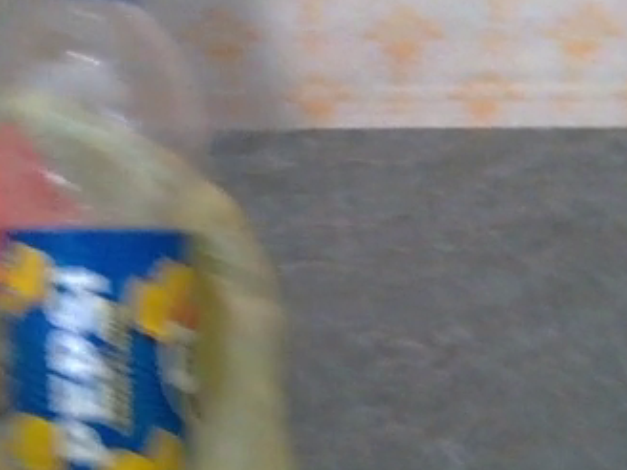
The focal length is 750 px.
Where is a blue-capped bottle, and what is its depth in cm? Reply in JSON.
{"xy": [98, 308], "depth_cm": 20.8}
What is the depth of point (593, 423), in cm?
50.5
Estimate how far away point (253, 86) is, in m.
0.63
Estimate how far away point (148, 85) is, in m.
0.24
